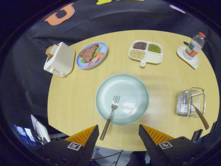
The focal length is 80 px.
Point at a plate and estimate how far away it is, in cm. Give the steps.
Position in the image: (133, 84)
Endpoints: (95, 99), (149, 99)
Apparent size = 149 - 95 = 54 px
Real size ≈ 20.0 cm
Distance from the camera = focal length × real size / apparent size = 80 × 20.0 / 54 = 29.6 cm
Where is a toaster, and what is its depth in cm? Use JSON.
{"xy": [59, 60], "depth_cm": 28.4}
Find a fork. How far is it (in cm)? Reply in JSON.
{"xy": [110, 113], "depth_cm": 28.1}
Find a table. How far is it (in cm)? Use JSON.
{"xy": [71, 99], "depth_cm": 35.4}
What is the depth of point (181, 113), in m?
0.198
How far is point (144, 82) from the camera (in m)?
0.304
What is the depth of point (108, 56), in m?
0.378
